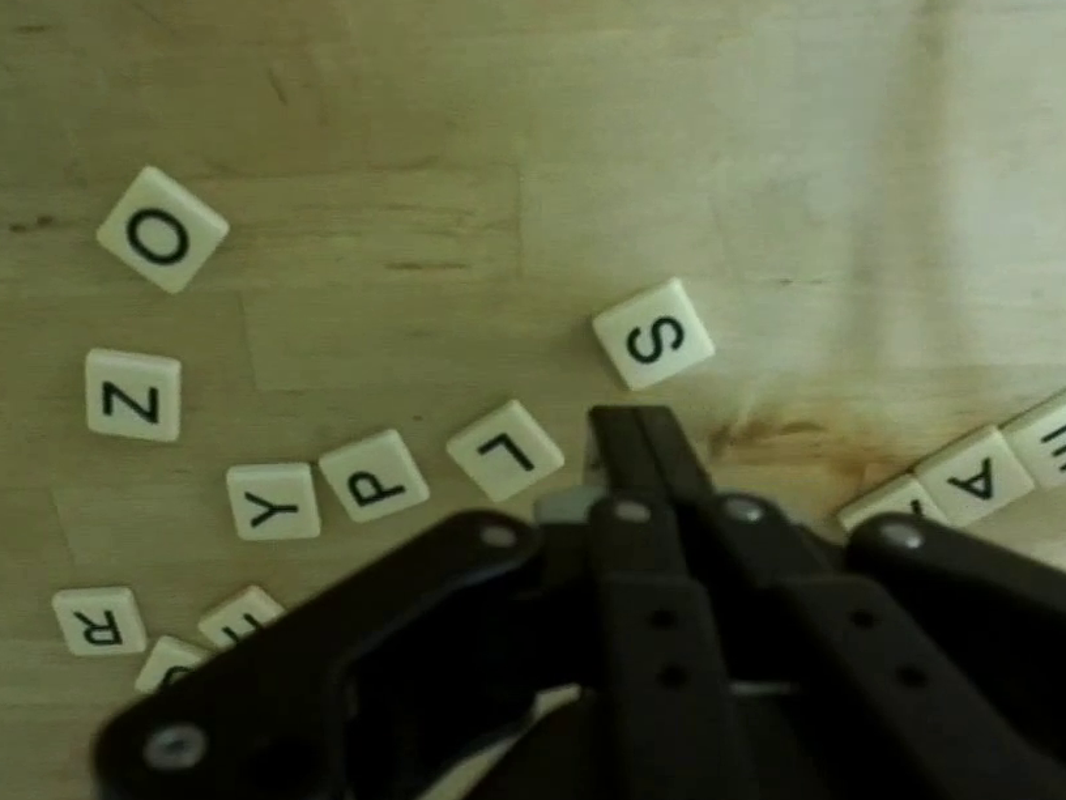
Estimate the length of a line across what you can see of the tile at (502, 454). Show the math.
Actual size ≈ 1.9 cm
Opposite edges: (471, 477), (542, 427)
Size in pixels = √((542 − 471)² + (477 − 427)²) = 87 px
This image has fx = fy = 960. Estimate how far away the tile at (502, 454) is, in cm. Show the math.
Depth = focal length × actual size ÷ size in pixels = 960 × 1.9 ÷ 87 = 21.0 cm
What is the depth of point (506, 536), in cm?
11.9
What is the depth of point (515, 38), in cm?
16.5
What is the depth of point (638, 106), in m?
0.171
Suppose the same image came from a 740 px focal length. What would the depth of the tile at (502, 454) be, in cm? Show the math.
Depth = focal length × actual size ÷ size in pixels = 740 × 1.9 ÷ 87 = 16.2 cm
